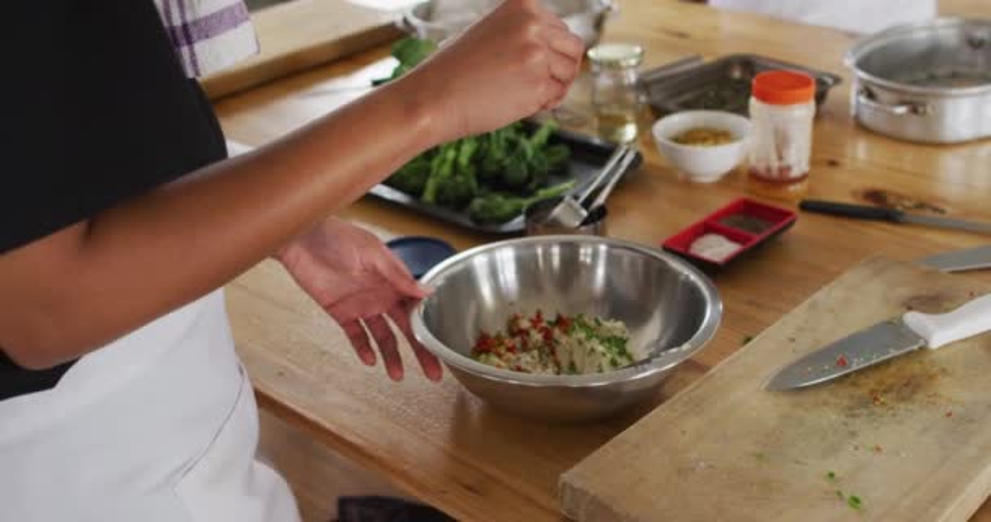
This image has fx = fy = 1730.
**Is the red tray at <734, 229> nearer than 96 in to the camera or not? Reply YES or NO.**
YES.

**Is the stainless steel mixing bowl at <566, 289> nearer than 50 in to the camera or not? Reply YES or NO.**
NO.

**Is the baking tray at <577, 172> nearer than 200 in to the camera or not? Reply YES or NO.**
YES.

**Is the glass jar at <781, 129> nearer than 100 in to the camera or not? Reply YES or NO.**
YES.

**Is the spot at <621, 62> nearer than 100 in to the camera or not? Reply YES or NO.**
YES.

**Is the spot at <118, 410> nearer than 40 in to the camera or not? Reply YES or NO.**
NO.

